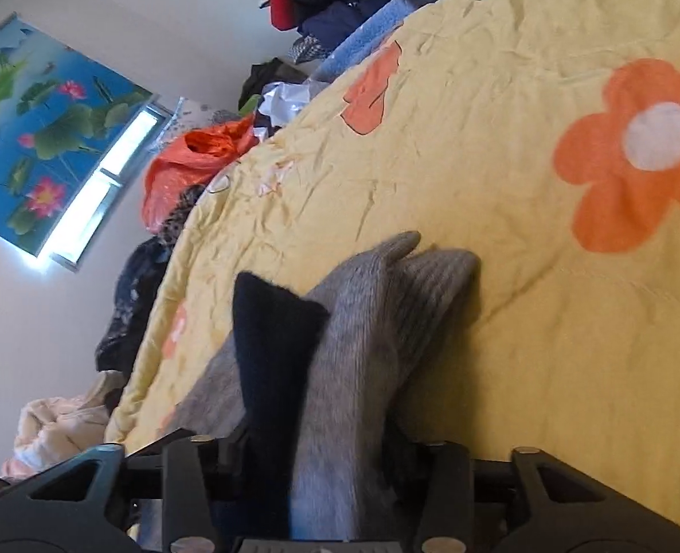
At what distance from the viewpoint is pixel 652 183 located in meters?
0.112

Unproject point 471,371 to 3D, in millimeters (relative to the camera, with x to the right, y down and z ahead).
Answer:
(45, 32, 139)

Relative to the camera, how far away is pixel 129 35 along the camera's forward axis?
7.553 ft

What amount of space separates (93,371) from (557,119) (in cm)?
221.9

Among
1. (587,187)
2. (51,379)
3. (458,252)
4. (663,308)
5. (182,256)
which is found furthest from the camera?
(51,379)

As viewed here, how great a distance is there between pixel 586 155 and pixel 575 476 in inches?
4.88

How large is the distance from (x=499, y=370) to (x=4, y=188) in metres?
2.485

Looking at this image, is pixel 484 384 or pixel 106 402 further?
pixel 106 402

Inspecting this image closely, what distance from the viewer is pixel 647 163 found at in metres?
0.116

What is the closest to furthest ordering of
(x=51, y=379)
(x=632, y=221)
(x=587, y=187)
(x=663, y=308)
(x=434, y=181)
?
1. (x=663, y=308)
2. (x=632, y=221)
3. (x=587, y=187)
4. (x=434, y=181)
5. (x=51, y=379)

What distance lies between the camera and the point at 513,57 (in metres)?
0.226

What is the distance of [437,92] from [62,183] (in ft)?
7.560

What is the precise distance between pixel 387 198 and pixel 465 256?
121mm

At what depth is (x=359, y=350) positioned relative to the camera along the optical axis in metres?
0.113

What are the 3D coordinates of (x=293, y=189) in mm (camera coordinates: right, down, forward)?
(-47, -91, 434)

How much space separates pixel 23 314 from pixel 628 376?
2.312m

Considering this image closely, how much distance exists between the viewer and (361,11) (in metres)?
1.251

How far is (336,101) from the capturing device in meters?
0.495

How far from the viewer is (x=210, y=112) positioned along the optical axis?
219.7 cm

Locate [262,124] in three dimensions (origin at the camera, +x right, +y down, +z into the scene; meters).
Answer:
(-0.148, -0.301, 0.792)

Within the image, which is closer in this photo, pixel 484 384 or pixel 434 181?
pixel 484 384

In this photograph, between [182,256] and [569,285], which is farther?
[182,256]

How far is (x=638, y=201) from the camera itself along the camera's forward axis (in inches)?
4.50
